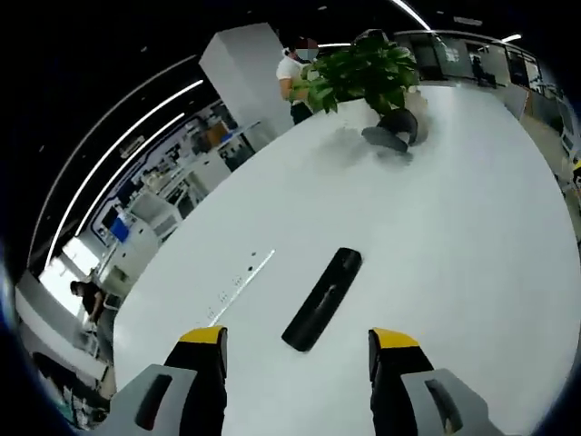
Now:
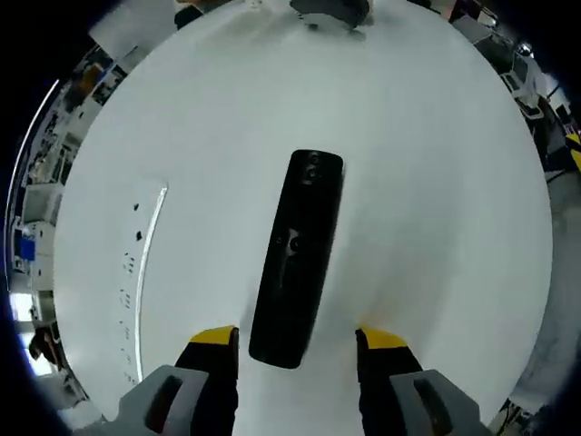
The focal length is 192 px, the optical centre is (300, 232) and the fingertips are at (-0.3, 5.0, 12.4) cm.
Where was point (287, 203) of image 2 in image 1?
[327, 274]
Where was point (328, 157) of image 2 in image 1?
[353, 251]
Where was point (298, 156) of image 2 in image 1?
[339, 249]
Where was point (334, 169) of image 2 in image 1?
[354, 258]
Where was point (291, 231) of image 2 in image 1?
[331, 285]
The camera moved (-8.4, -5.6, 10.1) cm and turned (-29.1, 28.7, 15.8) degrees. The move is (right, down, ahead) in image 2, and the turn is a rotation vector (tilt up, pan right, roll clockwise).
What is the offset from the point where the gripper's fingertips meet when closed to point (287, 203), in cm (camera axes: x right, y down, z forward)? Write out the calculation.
Same point in image 1: (327, 274)
Lens distortion: small
With the camera's turn undone = (327, 274) rotated by (29.1, -28.7, -15.8) degrees = (223, 178)
Disparity in x = 223 - 287 = -64 px
Pixels from centre = 223 - 300 = -77 px
Depth = (focal length × move right - pixels from centre × move ahead) / disparity = (192 × (-8.4) - (-77) × 10.1) / (-64) = (-1612.8 - (-777.7)) / (-64) = -835.1 / (-64) = 13.0 cm
Right of the camera = (x - centre x) × depth / focal length = (287 - 300) × 13.0 / 192 = -0.9 cm
Down from the camera = (y - centre y) × depth / focal length = (203 - 232) × 13.0 / 192 = -2.0 cm
Offset = (right, down, depth) - fingertips = (-0.9, -2.0, 13.0) - (-0.3, 5.0, 12.4) = (-0.6, -7.0, 0.6) cm
Between the fingers? no
